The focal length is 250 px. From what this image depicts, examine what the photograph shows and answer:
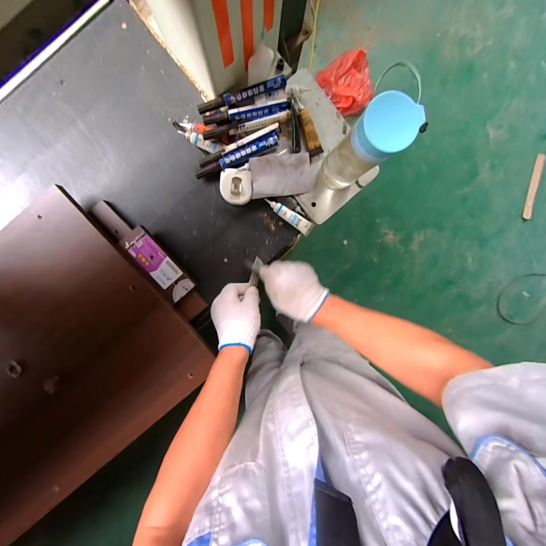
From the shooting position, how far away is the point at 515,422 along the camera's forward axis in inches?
8.55

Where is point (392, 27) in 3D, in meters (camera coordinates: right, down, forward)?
(0.589, -1.209, 1.219)

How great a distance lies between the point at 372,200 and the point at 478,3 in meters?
1.017

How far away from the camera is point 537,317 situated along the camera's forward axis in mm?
1339

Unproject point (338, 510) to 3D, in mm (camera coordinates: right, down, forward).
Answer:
(50, 179, 186)

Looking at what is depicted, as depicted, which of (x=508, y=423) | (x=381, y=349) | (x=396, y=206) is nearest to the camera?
(x=508, y=423)

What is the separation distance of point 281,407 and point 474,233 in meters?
1.488

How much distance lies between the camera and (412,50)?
1.220 metres

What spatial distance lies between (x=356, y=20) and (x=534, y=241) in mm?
1441

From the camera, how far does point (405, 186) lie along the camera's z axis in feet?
4.285

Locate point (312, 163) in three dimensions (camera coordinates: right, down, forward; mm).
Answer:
(77, -216, 487)

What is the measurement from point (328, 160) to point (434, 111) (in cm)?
124.4

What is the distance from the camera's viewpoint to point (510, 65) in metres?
1.199

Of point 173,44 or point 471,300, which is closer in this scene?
point 173,44

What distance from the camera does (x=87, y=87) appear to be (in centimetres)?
46.3

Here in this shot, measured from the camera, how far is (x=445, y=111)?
4.071 ft

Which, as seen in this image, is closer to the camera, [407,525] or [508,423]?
[407,525]

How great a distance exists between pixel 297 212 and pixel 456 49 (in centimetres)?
146.7

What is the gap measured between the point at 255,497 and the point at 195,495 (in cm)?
10.5

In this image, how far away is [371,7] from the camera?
1.208m

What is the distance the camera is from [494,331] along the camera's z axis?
1.365 meters

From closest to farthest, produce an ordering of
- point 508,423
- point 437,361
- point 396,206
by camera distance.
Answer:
point 508,423
point 437,361
point 396,206

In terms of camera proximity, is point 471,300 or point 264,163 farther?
point 471,300
